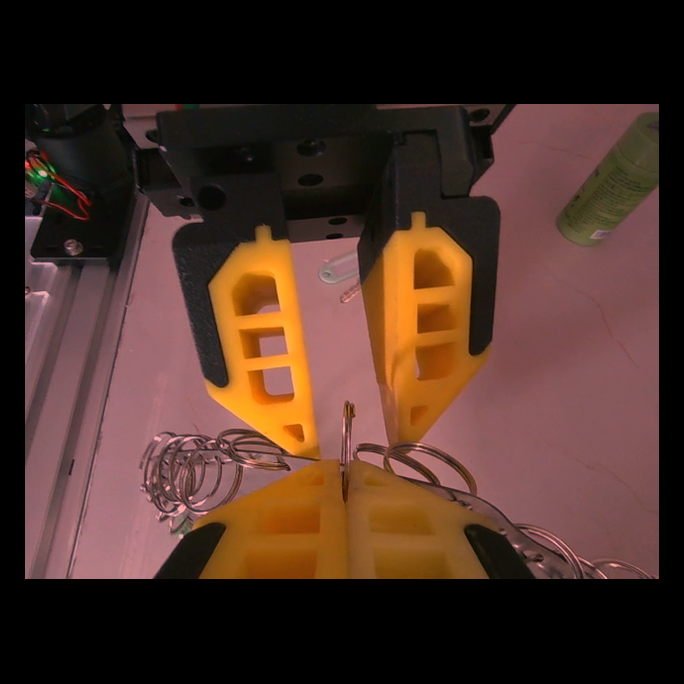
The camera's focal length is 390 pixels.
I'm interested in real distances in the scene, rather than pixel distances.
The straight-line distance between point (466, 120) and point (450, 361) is 2.4 in.
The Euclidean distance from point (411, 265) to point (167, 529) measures 9.3 in.
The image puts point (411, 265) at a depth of 3.8 in.
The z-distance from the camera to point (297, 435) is 4.1 in.
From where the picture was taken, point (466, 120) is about 3.7 in away.
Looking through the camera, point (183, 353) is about 11.7 in away.
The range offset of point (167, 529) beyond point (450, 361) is 5.4 in.
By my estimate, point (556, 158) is 17.5 in from the camera.
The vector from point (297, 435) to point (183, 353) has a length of 8.7 in.
